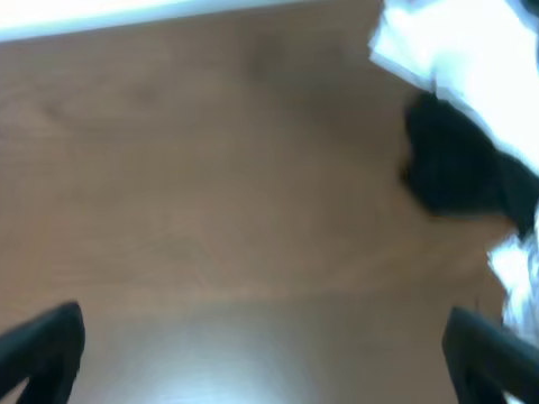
<question>gripper has to go left to reach the white garment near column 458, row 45? Reply YES or NO.</question>
<answer>NO</answer>
<question>From the fingertips, how far forward (along the gripper axis) is the white garment? Measure in centimeters. Use a full sentence.</question>
<answer>For the fingertips to be even with the white garment, the arm must advance 34 cm.</answer>
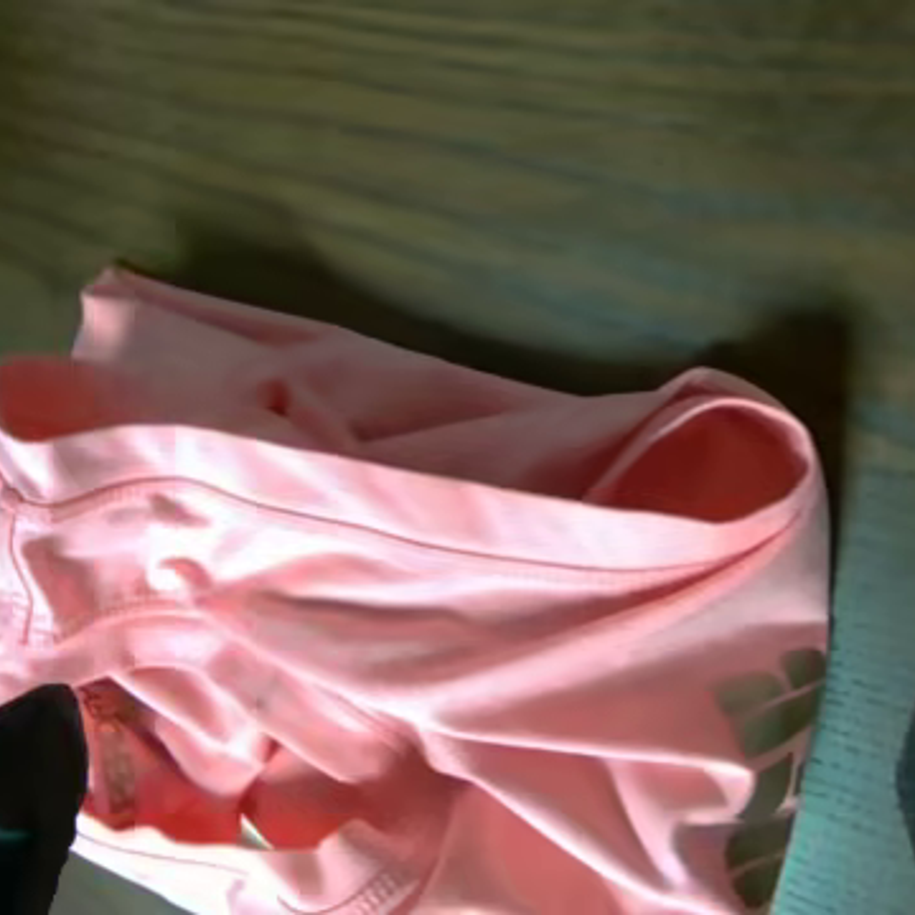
<question>gripper has to go left to reach the pink cloth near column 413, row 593? Reply YES or NO.</question>
<answer>YES</answer>
<question>From the fingertips, how far forward (along the gripper axis) is the pink cloth? Measure in centimeters. Use a full sentence.</question>
<answer>For the fingertips to be even with the pink cloth, the arm must advance 9 cm.</answer>
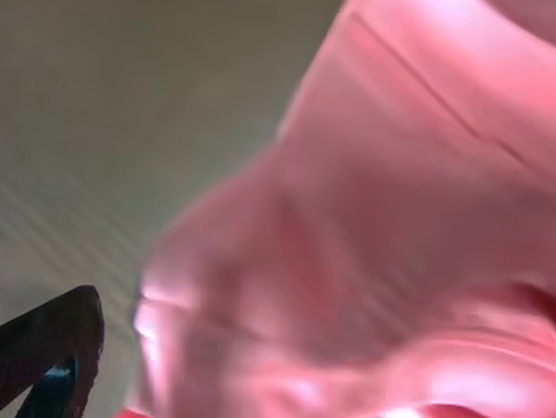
<question>gripper has to go left to reach the pink cloth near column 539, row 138? Reply YES or NO.</question>
<answer>NO</answer>
<question>From the fingertips, how far forward (along the gripper axis) is the pink cloth? Measure in centimeters. Use a full sentence.</question>
<answer>For the fingertips to be even with the pink cloth, the arm must advance 4 cm.</answer>
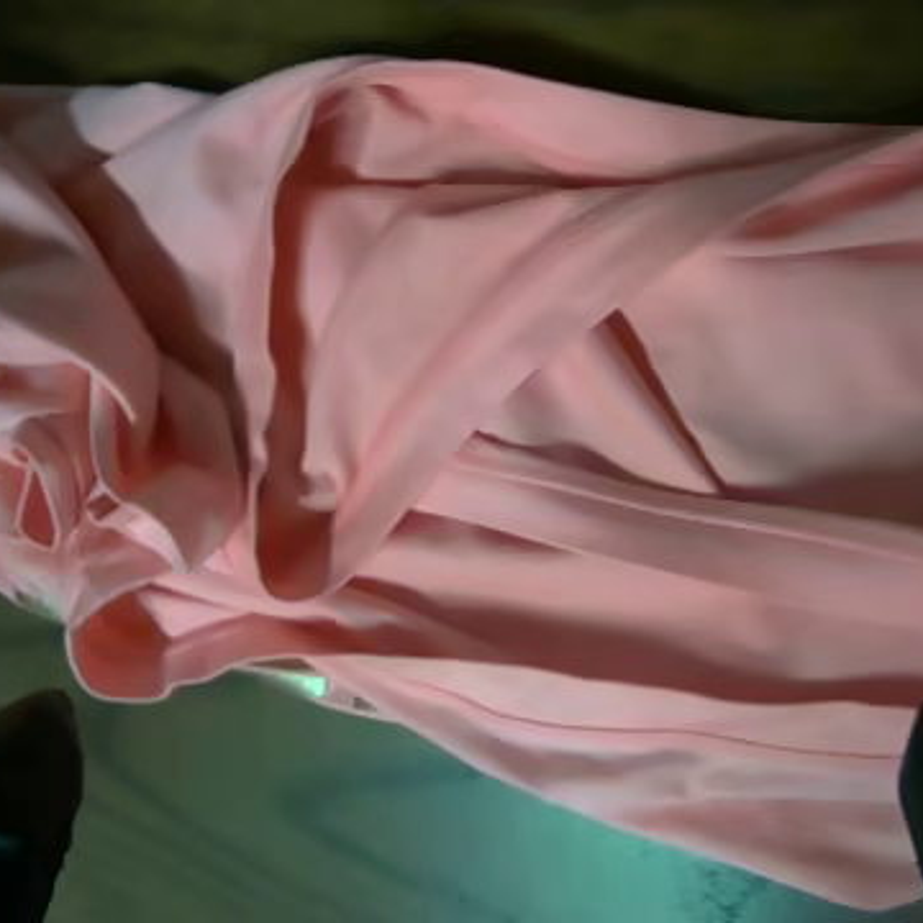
<question>gripper has to go left to reach the pink cloth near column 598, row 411? Reply YES or NO.</question>
<answer>NO</answer>
<question>From the fingertips, how far forward (along the gripper axis) is the pink cloth? Measure in centimeters. Use a full sentence.</question>
<answer>For the fingertips to be even with the pink cloth, the arm must advance 12 cm.</answer>
